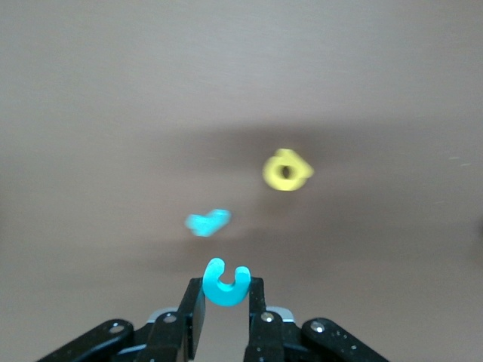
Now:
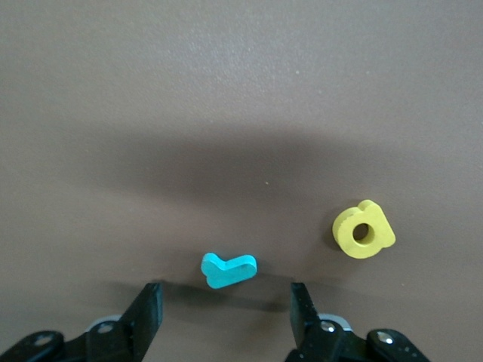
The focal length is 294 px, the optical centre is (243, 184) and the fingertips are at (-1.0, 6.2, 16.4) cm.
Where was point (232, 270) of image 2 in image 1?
[213, 221]
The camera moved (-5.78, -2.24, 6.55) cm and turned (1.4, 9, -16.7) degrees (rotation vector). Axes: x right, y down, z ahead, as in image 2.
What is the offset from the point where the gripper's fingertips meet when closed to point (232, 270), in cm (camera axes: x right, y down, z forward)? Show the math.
Same point in image 1: (213, 221)
Lens distortion: small
Without the rotation = (213, 221) rotated by (-1.4, -9, 16.7) degrees = (155, 212)
Shift in x = 155 - 232 = -77 px
Pixels from centre = 155 - 243 = -88 px
Depth = (focal length * move right - pixels from centre * move ahead) / shift = (294 * (-5.78) - (-88) * 6.55) / (-77) = (-1699.32 - (-576.4)) / (-77) = -1122.92 / (-77) = 14.6 cm
Right of the camera = (x - centre x) * depth / focal length = (232 - 243) * 14.6 / 294 = -0.5 cm
Down from the camera = (y - centre y) * depth / focal length = (270 - 184) * 14.6 / 294 = 4.3 cm
From the fingertips = (right, down, depth) - fingertips = (-0.5, 4.3, 14.6) - (-1.0, 6.2, 16.4) = (0.5, -1.9, -1.8) cm
Would closing now pinch that exact spot? no
